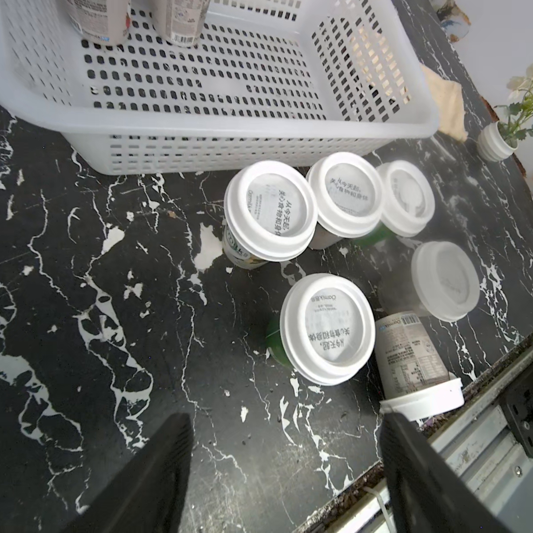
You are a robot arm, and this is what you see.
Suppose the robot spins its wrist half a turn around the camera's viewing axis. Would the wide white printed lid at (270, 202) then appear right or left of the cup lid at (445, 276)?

Right.

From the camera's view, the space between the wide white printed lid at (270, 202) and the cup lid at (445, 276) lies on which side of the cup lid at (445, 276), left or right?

Left.

